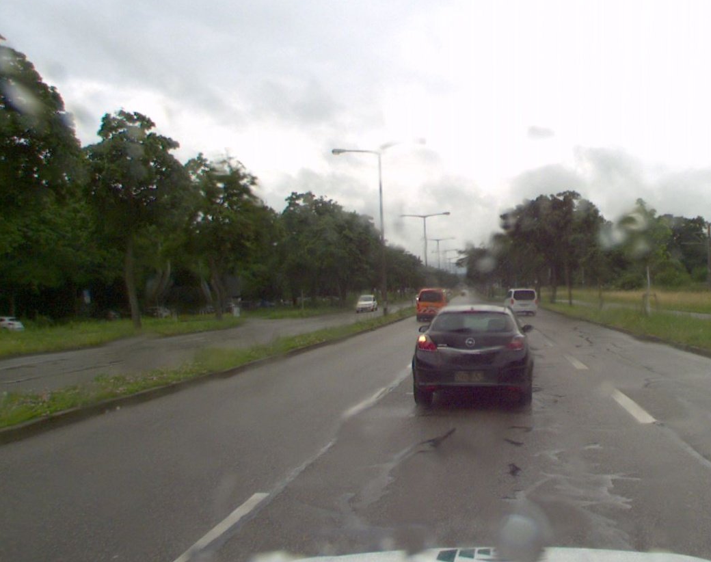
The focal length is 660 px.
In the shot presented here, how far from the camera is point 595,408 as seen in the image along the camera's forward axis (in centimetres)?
846

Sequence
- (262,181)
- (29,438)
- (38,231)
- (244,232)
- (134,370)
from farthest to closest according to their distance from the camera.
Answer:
(38,231), (262,181), (244,232), (134,370), (29,438)

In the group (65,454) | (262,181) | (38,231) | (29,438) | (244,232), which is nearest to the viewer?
(65,454)

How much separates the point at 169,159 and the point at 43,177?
36.0ft

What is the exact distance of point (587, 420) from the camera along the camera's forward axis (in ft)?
25.0

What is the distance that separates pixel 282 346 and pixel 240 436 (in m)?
10.4

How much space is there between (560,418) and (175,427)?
4.62m

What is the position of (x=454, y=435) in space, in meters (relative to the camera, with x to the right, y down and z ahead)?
(1.14, 1.70, 7.26)

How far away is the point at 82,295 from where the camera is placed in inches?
2764

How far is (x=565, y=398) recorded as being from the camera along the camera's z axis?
363 inches

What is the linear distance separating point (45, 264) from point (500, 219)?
39.8 metres

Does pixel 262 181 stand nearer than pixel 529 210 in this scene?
Yes

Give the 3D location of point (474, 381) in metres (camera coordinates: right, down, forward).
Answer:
(1.55, 1.26, 8.26)

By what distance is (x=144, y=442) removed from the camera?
7534 millimetres

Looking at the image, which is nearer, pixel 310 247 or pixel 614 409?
pixel 614 409

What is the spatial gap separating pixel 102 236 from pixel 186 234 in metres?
11.2

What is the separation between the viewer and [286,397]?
10.7 metres

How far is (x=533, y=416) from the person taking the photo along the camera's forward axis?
8.01 metres

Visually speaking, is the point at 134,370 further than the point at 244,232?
No

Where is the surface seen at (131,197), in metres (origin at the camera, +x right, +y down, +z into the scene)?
(-11.67, -4.42, 39.40)

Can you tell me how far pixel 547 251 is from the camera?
196 feet

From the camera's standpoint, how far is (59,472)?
21.1 ft

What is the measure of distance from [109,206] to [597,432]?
34.0 m
